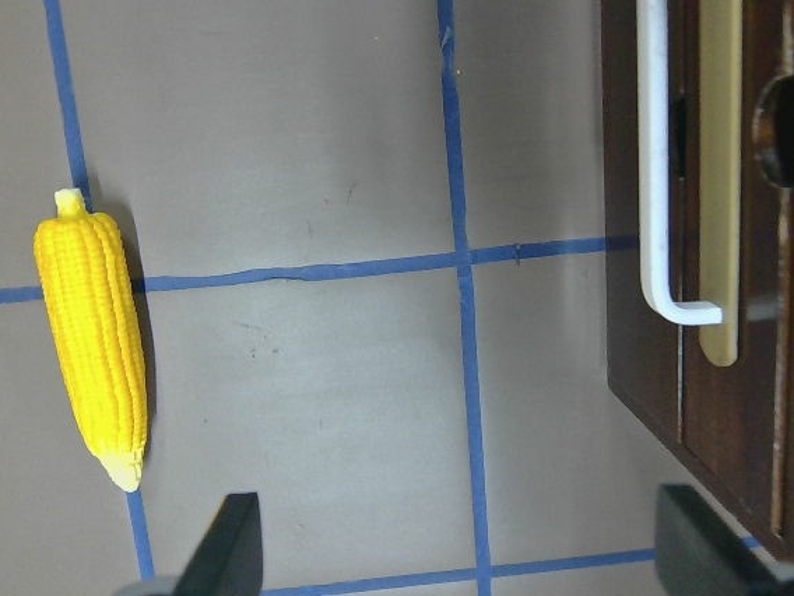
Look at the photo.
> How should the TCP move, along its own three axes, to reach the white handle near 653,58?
9.0cm to the right, 13.2cm up and 12.4cm forward to reach the white handle near 653,58.
